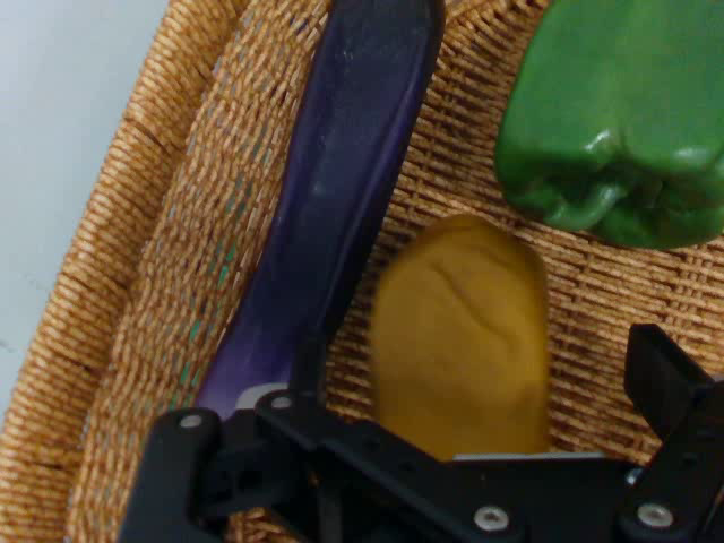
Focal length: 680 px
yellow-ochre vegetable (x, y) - (464, 341)
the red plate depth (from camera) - not visible
